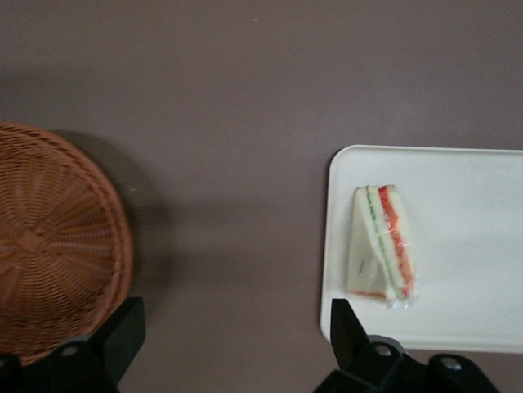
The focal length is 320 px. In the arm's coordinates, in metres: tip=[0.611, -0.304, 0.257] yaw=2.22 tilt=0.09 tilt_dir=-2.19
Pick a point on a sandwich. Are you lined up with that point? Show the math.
Sandwich: pixel (381, 244)
Going straight down, the gripper lands at: (258, 224)
Error right in the image ~ 0.153 m
Error up in the image ~ -0.022 m
Image right, in the arm's axes = (cos(yaw), sin(yaw)) = (cos(2.22), sin(2.22)) = (-0.605, 0.797)
Image up, in the arm's axes = (-sin(yaw), cos(yaw)) = (-0.797, -0.605)
Move = error right * image right + error up * image up = 0.153 * (-0.605, 0.797) + (-0.022) * (-0.797, -0.605) = (-0.075, 0.135) m
Goal = tip + move = (0.611, -0.304) + (-0.075, 0.135) = (0.536, -0.169) m
Distance to move = sqrt((-0.075)**2 + 0.135**2) = 0.154 m
Lined up (within 0.02 m)? 0.154 >= 0.02, so no
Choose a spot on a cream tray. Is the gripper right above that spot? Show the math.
Cream tray: pixel (458, 205)
Going straight down, the gripper lands at: (258, 224)
Error right in the image ~ 0.259 m
Error up in the image ~ 0.024 m
Image right, in the arm's axes = (cos(yaw), sin(yaw)) = (cos(2.22), sin(2.22)) = (-0.605, 0.797)
Image up, in the arm's axes = (-sin(yaw), cos(yaw)) = (-0.797, -0.605)
Move = error right * image right + error up * image up = 0.259 * (-0.605, 0.797) + 0.024 * (-0.797, -0.605) = (-0.176, 0.192) m
Goal = tip + move = (0.611, -0.304) + (-0.176, 0.192) = (0.435, -0.112) m
Distance to move = sqrt((-0.176)**2 + 0.192**2) = 0.260 m
Lined up (within 0.02 m)? 0.260 >= 0.02, so no
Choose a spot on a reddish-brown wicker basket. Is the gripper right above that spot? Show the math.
Reddish-brown wicker basket: pixel (50, 237)
Going straight down, the gripper lands at: (258, 224)
Error right in the image ~ -0.273 m
Error up in the image ~ -0.014 m
Image right, in the arm's axes = (cos(yaw), sin(yaw)) = (cos(2.22), sin(2.22)) = (-0.605, 0.797)
Image up, in the arm's axes = (-sin(yaw), cos(yaw)) = (-0.797, -0.605)
Move = error right * image right + error up * image up = -0.273 * (-0.605, 0.797) + (-0.014) * (-0.797, -0.605) = (0.176, -0.209) m
Goal = tip + move = (0.611, -0.304) + (0.176, -0.209) = (0.787, -0.513) m
Distance to move = sqrt(0.176**2 + (-0.209)**2) = 0.273 m
Lined up (within 0.02 m)? 0.273 >= 0.02, so no
